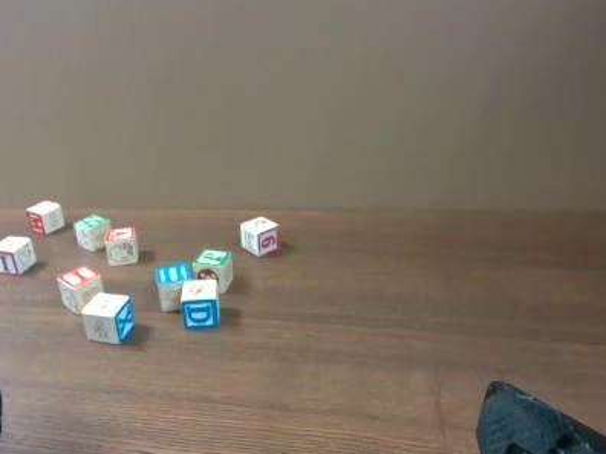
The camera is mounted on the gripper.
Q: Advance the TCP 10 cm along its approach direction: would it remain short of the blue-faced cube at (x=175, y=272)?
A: yes
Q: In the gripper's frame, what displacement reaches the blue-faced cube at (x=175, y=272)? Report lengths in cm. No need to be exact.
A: It's 6 cm to the left, 15 cm down and 31 cm forward.
